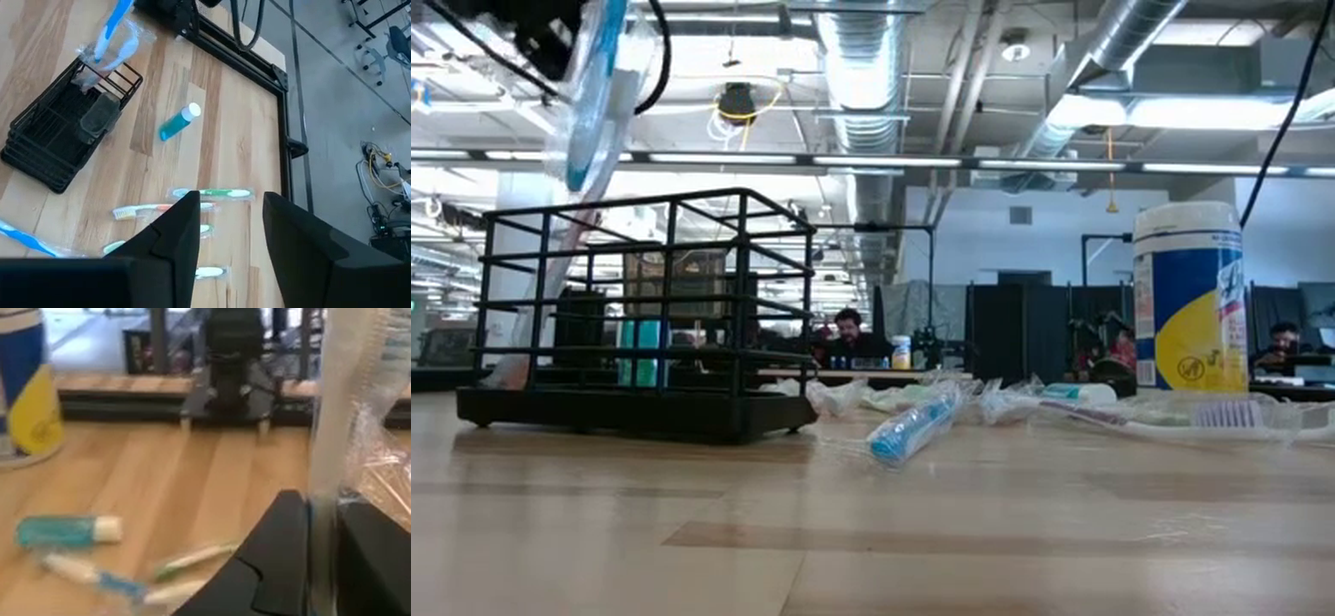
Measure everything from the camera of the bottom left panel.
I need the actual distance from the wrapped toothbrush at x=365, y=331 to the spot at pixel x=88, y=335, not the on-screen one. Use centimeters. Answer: roughly 418.6cm
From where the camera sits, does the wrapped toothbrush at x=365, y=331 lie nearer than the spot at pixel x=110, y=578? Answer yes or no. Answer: yes
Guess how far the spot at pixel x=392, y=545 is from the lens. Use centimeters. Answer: roughly 7.7cm
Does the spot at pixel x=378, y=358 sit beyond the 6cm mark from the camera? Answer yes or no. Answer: yes
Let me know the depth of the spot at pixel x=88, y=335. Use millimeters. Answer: roughly 4069mm
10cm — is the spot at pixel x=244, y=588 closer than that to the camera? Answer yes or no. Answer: yes
